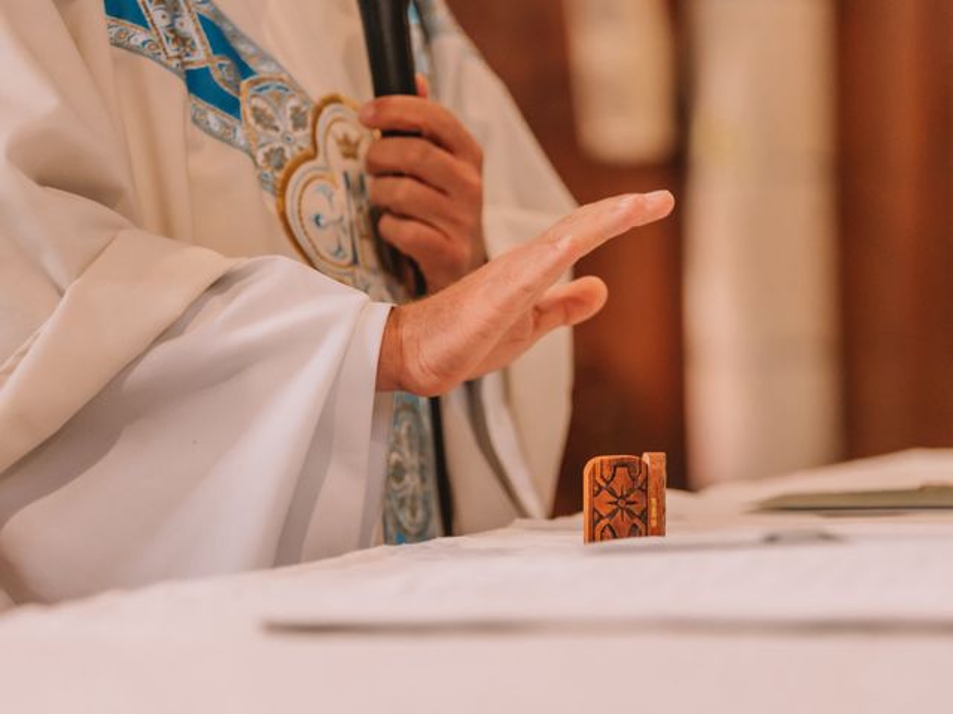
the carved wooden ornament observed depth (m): 0.99
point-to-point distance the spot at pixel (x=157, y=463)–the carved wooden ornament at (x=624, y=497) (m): 0.28
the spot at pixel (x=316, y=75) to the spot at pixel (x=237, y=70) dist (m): 0.10
